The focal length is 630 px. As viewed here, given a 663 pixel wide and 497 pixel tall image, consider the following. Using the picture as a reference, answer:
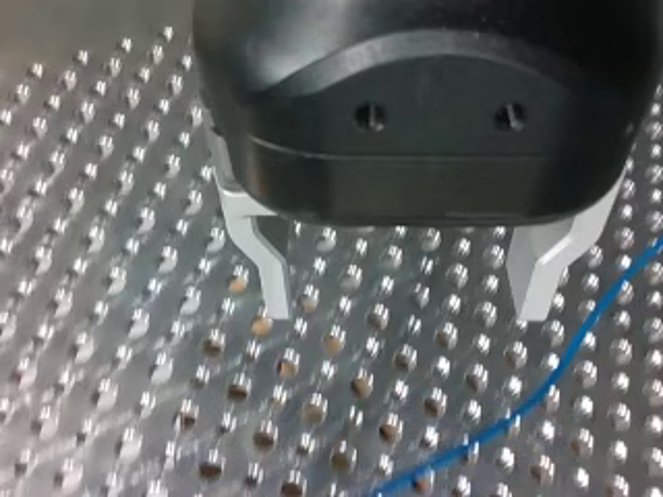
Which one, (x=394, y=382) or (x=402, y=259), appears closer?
(x=394, y=382)

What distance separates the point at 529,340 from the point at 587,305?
32 mm

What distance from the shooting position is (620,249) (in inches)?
10.72

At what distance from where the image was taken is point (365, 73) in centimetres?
7.3

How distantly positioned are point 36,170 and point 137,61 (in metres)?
0.07

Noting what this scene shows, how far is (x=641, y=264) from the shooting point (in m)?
0.27

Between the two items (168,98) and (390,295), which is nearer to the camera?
(390,295)

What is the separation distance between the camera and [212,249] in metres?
0.25

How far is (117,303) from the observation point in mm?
235

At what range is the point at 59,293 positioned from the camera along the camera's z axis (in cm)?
23.5

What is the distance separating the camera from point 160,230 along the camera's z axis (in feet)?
0.83

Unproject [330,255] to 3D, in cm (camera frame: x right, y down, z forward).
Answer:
(0.0, 0.3, 25.5)

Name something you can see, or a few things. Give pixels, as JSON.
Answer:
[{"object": "cable", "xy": [579, 332]}]

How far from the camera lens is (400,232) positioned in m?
0.26

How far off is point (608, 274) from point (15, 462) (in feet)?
0.77

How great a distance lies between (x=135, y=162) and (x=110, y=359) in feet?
0.28

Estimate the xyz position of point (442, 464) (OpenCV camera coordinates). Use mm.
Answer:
(39, 77, 219)

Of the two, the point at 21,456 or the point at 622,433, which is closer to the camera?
the point at 21,456
